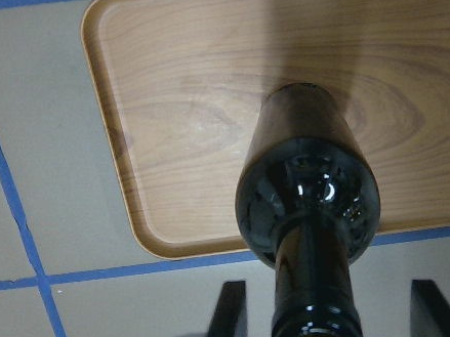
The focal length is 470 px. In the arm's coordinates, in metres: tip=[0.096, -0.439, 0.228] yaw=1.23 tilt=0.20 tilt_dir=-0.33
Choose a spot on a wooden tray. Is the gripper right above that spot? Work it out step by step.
Wooden tray: pixel (394, 31)
Where the gripper would land: (327, 305)
Offset right in the picture ≈ 0.067 m
Offset up in the picture ≈ 0.069 m
Picture right, in the arm's axes = (cos(yaw), sin(yaw)) = (cos(1.23), sin(1.23)) = (0.334, 0.942)
Picture up, in the arm's axes = (-sin(yaw), cos(yaw)) = (-0.942, 0.334)
Move = offset right * picture right + offset up * picture up = 0.067 * (0.334, 0.942) + 0.069 * (-0.942, 0.334) = (-0.043, 0.086) m
Goal = tip + move = (0.096, -0.439) + (-0.043, 0.086) = (0.053, -0.353) m
Length of the move = sqrt((-0.043)^2 + 0.086^2) = 0.096 m
Lined up (within 0.02 m)? 0.096 >= 0.02, so no
